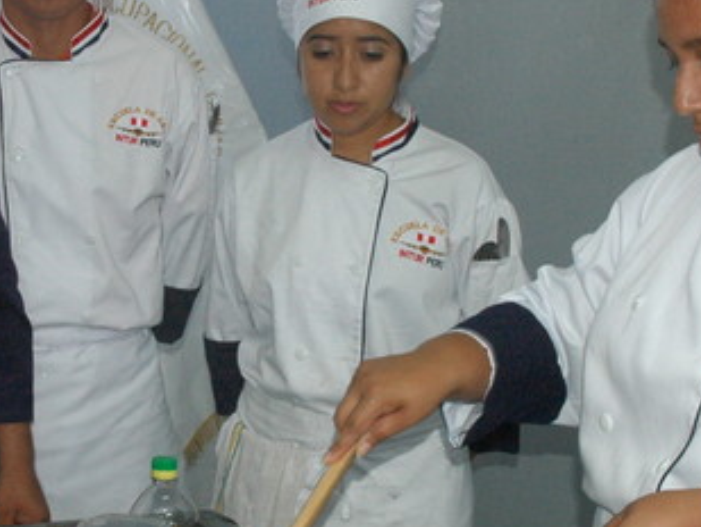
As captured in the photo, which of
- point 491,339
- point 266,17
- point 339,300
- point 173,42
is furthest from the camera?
point 266,17

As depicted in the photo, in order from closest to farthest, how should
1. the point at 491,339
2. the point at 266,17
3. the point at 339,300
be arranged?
the point at 491,339
the point at 339,300
the point at 266,17

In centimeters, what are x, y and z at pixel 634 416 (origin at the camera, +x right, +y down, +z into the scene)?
(31, 17, 166)

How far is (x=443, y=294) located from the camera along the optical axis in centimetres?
264

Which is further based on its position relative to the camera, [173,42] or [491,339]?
[173,42]

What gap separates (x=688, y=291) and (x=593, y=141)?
47.7 inches

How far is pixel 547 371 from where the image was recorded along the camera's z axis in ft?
5.97

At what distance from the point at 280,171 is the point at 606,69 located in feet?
2.04

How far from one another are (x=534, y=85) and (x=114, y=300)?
921 millimetres

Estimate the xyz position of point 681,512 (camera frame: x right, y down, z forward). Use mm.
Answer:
(292, 221, 1343)

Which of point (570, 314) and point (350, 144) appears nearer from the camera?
point (570, 314)

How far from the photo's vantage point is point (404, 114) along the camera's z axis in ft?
8.94

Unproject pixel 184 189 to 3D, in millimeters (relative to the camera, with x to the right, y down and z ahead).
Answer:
(-325, -145, 2888)

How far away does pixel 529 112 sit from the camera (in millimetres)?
2960

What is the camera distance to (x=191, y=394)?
11.8ft

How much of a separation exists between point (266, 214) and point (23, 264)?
1.52 feet

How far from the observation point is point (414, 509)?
259 centimetres

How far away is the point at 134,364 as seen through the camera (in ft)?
9.26

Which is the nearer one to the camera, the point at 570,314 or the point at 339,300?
the point at 570,314

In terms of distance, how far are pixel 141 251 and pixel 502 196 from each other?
2.25 feet

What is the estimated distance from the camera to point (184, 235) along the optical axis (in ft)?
9.61

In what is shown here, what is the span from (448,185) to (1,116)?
33.4 inches

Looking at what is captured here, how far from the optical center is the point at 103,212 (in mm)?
2753
